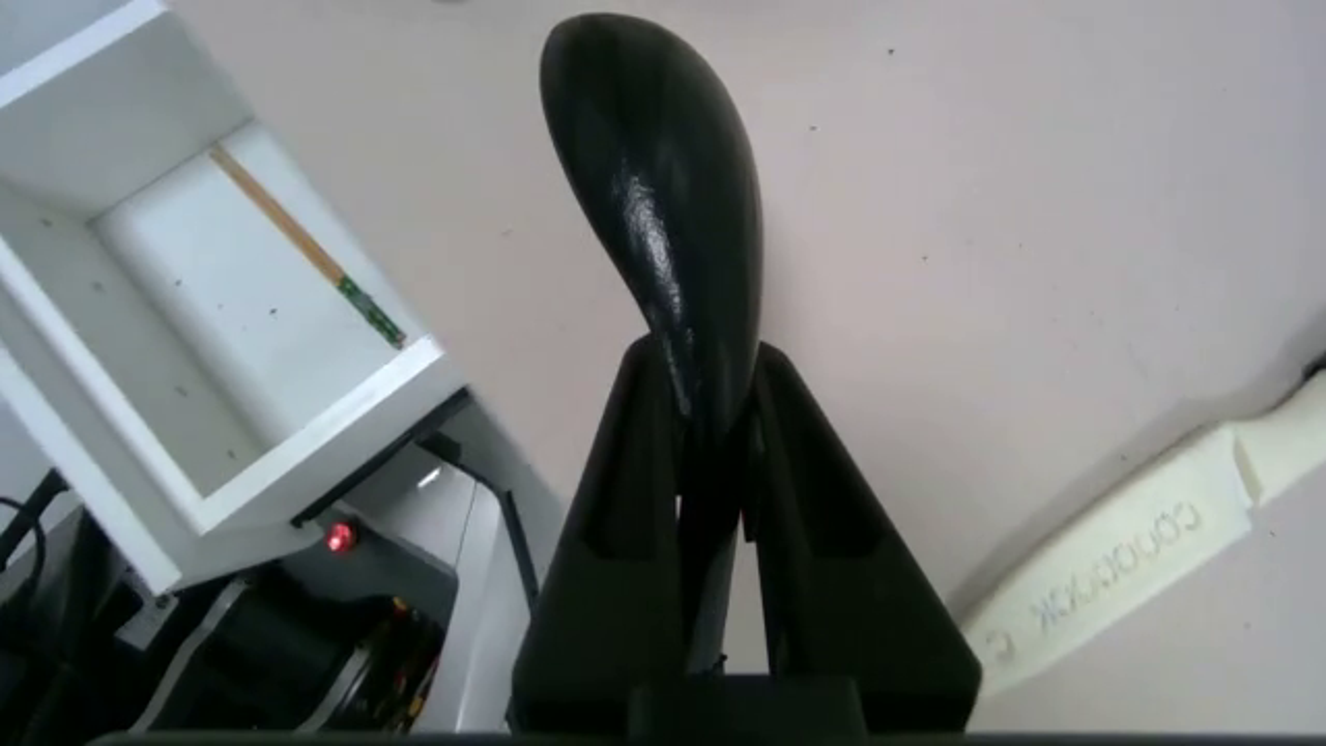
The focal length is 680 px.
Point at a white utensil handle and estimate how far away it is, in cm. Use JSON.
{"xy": [1150, 550], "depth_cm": 17.2}
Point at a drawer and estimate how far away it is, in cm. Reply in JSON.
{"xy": [228, 355], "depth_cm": 56.3}
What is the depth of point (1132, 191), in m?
0.198
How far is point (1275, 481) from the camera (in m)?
0.189
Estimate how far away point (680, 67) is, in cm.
10.6
